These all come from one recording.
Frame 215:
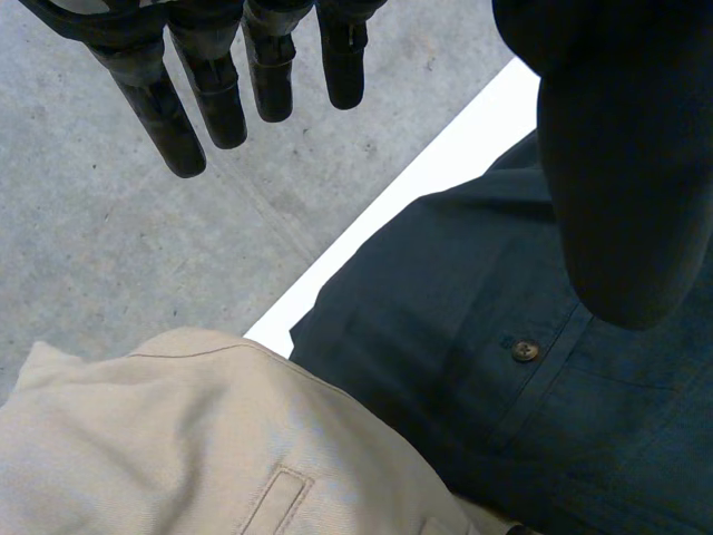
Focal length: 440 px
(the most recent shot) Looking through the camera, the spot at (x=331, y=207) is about 29.3 in away.
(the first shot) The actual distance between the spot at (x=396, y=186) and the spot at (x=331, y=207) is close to 4.6 in.
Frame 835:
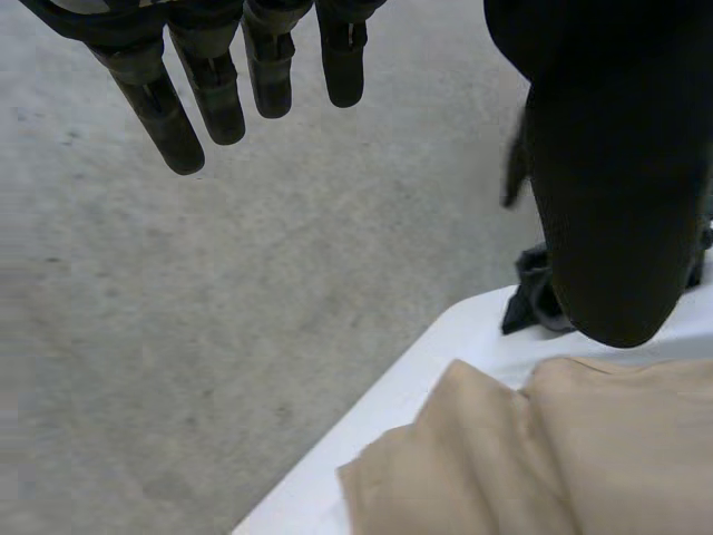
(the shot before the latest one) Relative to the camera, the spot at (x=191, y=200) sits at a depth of 25.4 in.
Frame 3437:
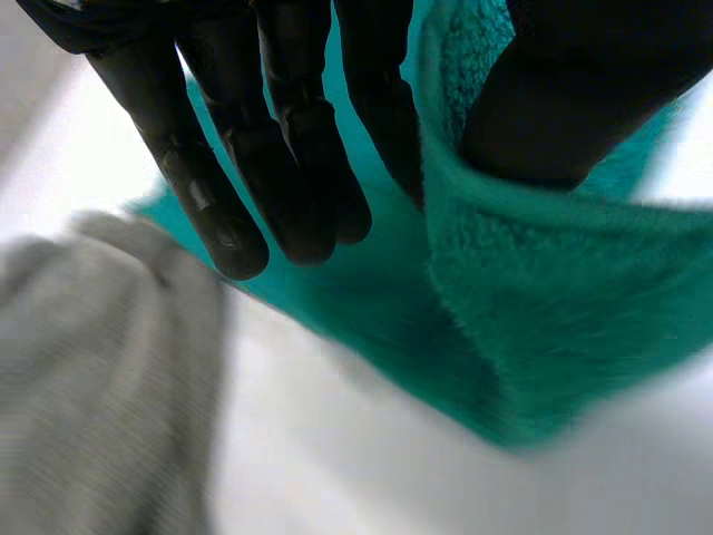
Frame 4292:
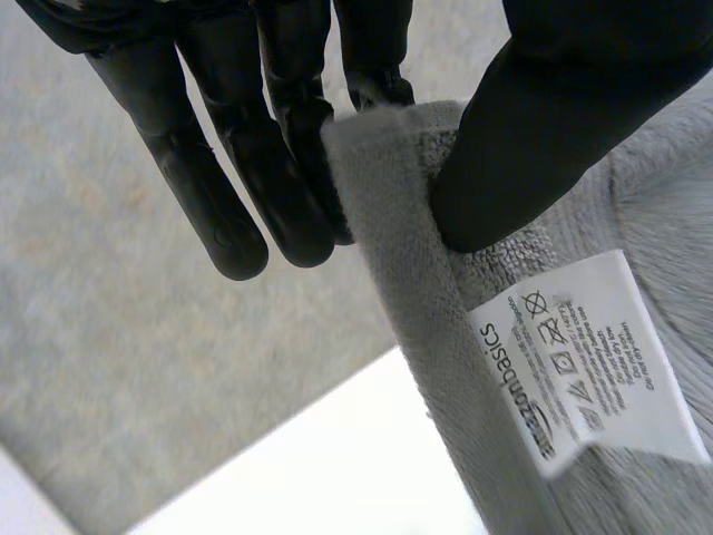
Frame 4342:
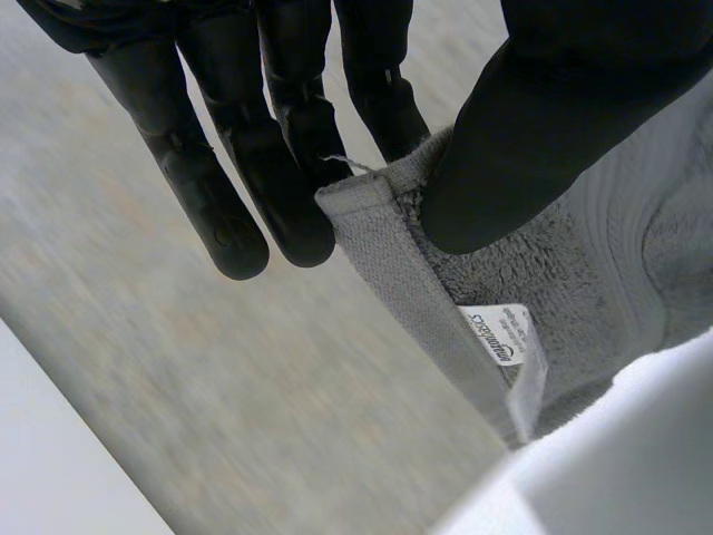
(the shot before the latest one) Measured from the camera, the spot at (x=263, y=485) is 22.7 in away.
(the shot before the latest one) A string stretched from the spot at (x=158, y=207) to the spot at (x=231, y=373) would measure 10.5 in.
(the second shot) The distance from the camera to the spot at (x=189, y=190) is 26.8 in.
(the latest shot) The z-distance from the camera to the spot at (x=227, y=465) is 22.1 in.
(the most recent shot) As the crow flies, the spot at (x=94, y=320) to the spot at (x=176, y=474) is 9.2 in.
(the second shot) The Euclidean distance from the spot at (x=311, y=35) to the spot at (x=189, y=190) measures 18.9 in.
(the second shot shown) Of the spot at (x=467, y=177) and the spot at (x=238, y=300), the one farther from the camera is the spot at (x=467, y=177).
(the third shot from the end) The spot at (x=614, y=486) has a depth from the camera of 6.3 in.
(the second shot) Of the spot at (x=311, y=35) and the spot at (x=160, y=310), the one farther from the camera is the spot at (x=311, y=35).
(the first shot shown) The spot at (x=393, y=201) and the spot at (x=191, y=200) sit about 12.1 in from each other.
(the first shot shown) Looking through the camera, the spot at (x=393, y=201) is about 27.5 in away.
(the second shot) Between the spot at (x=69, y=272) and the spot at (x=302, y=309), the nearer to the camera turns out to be the spot at (x=69, y=272).
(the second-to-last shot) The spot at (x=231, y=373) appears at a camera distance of 26.2 in.
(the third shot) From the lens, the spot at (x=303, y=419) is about 8.4 in away.
